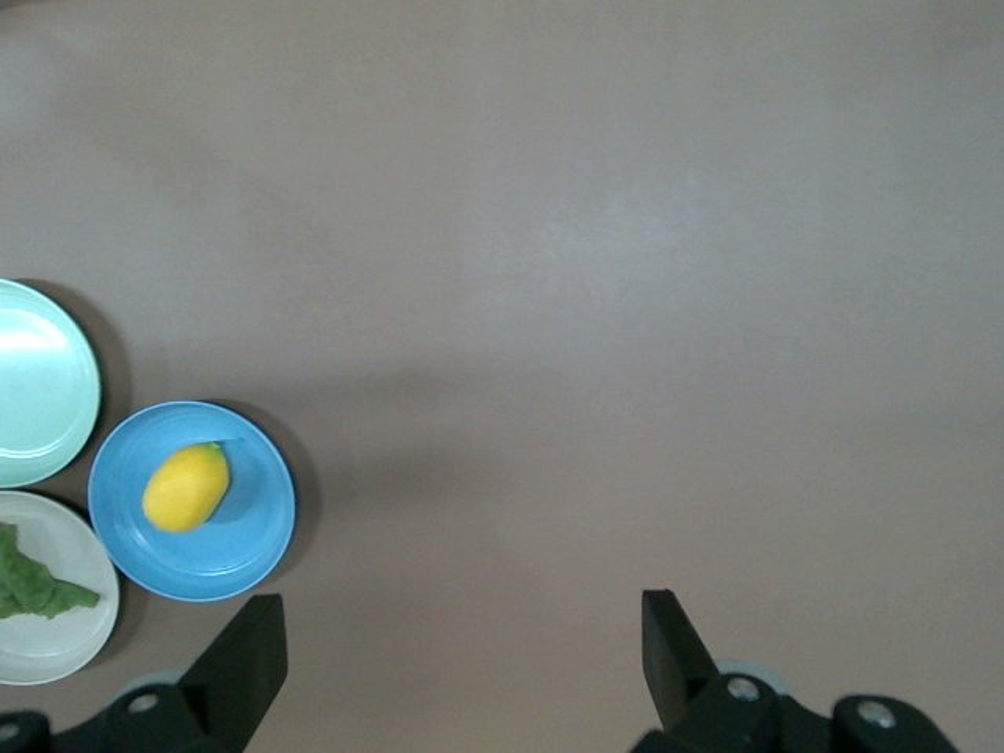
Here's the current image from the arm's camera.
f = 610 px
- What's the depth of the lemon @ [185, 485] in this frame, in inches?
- The lemon @ [185, 485] has a depth from the camera of 20.9 inches.
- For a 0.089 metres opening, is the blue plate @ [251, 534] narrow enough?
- Nope
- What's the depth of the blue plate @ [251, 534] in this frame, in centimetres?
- The depth of the blue plate @ [251, 534] is 58.9 centimetres.
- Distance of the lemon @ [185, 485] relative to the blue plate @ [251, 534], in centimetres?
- Taking depth into account, the blue plate @ [251, 534] and the lemon @ [185, 485] are 8.9 centimetres apart.
